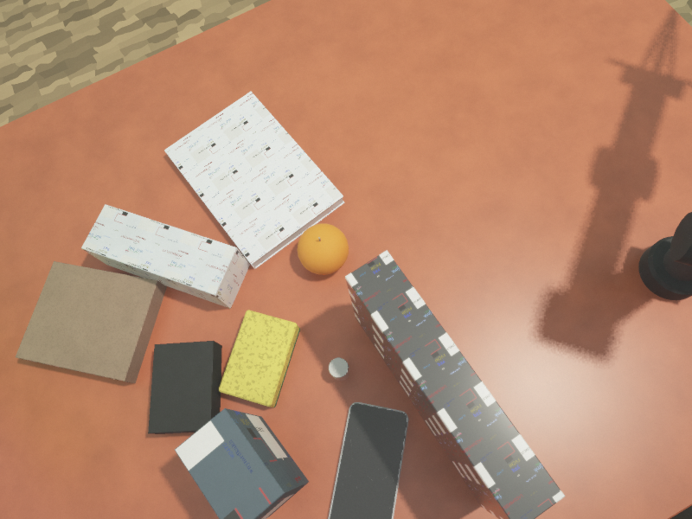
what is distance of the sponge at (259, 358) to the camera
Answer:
~674 millimeters
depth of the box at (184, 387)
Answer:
~662 millimeters
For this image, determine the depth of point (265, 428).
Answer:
~640 millimeters
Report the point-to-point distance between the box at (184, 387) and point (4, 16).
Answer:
~2069 millimeters
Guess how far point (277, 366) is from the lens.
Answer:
~669 millimeters
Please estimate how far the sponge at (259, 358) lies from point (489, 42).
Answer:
~606 millimeters
